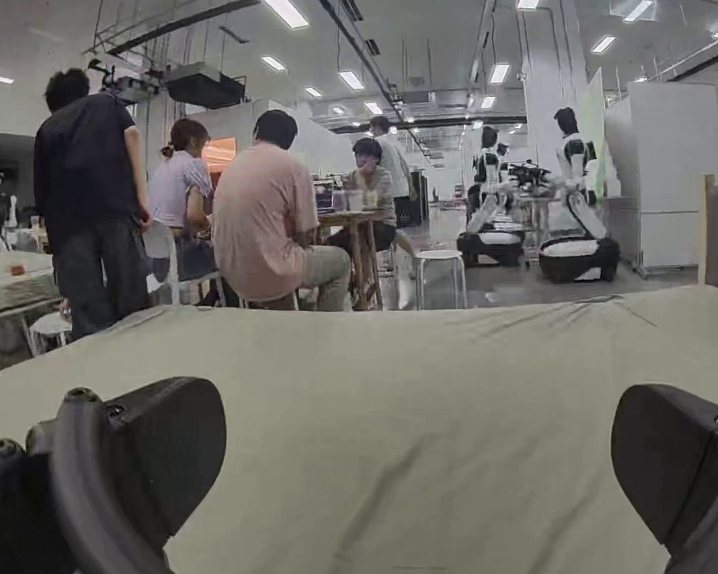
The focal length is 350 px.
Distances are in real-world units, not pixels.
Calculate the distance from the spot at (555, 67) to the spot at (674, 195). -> 3669 mm.
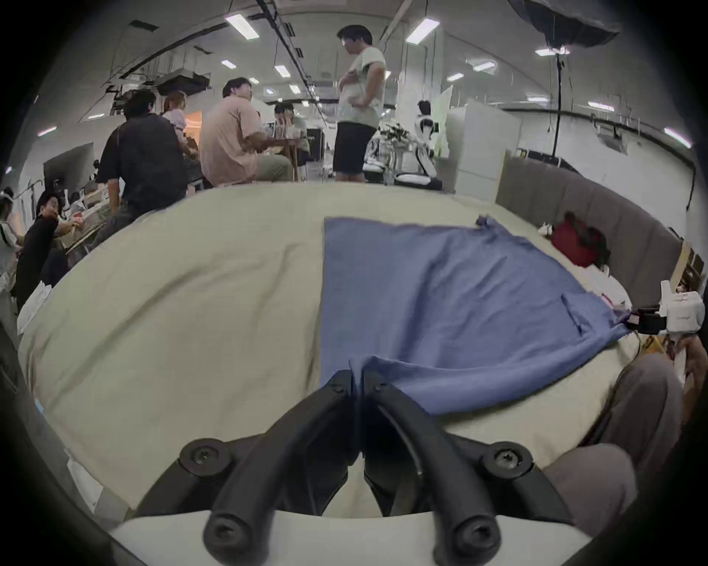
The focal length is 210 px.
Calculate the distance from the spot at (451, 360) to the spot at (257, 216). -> 532 mm.
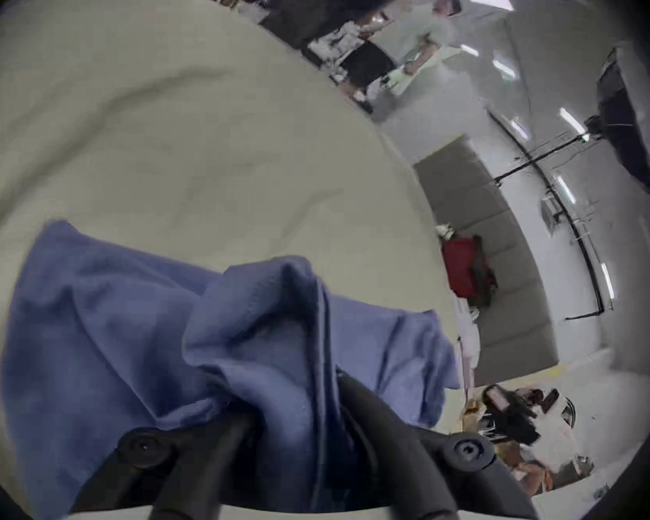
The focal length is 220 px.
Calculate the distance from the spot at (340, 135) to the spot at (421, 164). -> 853 mm.
